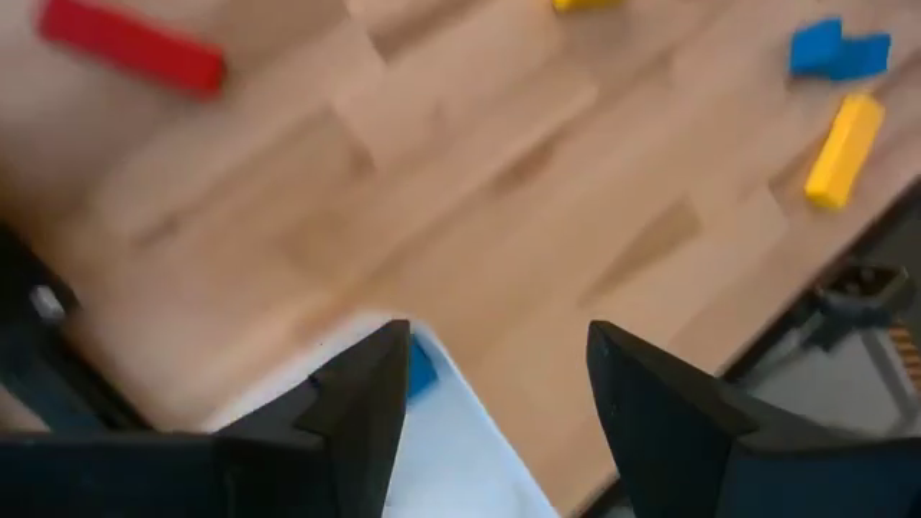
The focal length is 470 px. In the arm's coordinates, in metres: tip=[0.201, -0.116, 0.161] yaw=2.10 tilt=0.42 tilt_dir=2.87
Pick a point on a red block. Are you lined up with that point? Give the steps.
Red block: at (177, 59)
Where the gripper would land: (389, 279)
Error right in the picture ≈ -0.106 m
Error up in the picture ≈ 0.113 m
Picture right, in the arm's axes = (cos(yaw), sin(yaw)) = (cos(2.10), sin(2.10)) = (-0.505, 0.863)
Picture up, in the arm's axes = (-sin(yaw), cos(yaw)) = (-0.863, -0.505)
Move = error right × picture right + error up × picture up = -0.106 × (-0.505, 0.863) + 0.113 × (-0.863, -0.505) = (-0.044, -0.149) m
Target = tip + move = (0.201, -0.116) + (-0.044, -0.149) = (0.157, -0.265) m
Length of the move = √((-0.044)² + (-0.149)²) = 0.155 m
Lined up (within 0.02 m)? 0.155 ≥ 0.02, so no
